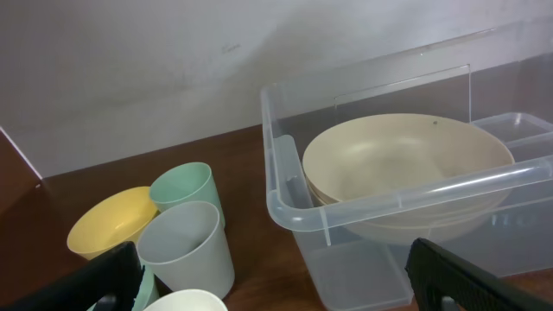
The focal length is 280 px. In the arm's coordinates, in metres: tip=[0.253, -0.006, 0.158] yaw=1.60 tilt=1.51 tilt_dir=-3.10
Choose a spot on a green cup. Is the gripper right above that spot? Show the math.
Green cup: at (185, 185)
Going straight down, the gripper lands: below the picture
Gap right in the picture ≈ -0.145 m
Gap up in the picture ≈ 0.229 m
Picture right, in the arm's axes = (cos(yaw), sin(yaw)) = (cos(1.60), sin(1.60)) = (-0.029, 1.000)
Picture up, in the arm's axes = (-sin(yaw), cos(yaw)) = (-1.000, -0.029)
Move = gap right * picture right + gap up * picture up = -0.145 * (-0.029, 1.000) + 0.229 * (-1.000, -0.029) = (-0.225, -0.152) m
Goal = tip + move = (0.253, -0.006) + (-0.225, -0.152) = (0.028, -0.158) m
Length of the move = sqrt((-0.225)^2 + (-0.152)^2) = 0.272 m
Lined up (within 0.02 m)? 0.272 >= 0.02, so no
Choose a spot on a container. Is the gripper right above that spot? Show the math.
Container: at (473, 79)
Going straight down, the gripper lands: below the picture
Gap right in the picture ≈ 0.263 m
Gap up in the picture ≈ 0.326 m
Picture right, in the arm's axes = (cos(yaw), sin(yaw)) = (cos(1.60), sin(1.60)) = (-0.029, 1.000)
Picture up, in the arm's axes = (-sin(yaw), cos(yaw)) = (-1.000, -0.029)
Move = gap right * picture right + gap up * picture up = 0.263 * (-0.029, 1.000) + 0.326 * (-1.000, -0.029) = (-0.334, 0.254) m
Goal = tip + move = (0.253, -0.006) + (-0.334, 0.254) = (-0.081, 0.248) m
Length of the move = sqrt((-0.334)^2 + 0.254^2) = 0.420 m
Lined up (within 0.02 m)? 0.420 >= 0.02, so no
